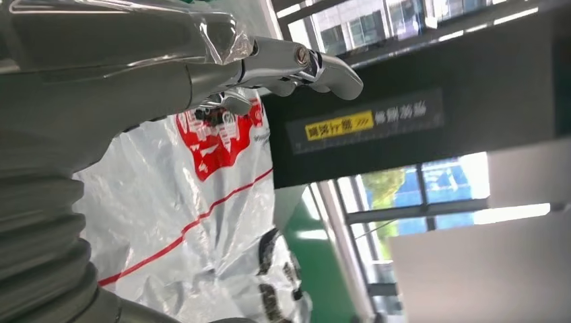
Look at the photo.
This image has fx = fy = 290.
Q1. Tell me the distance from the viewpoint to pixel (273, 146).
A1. 14.5 inches

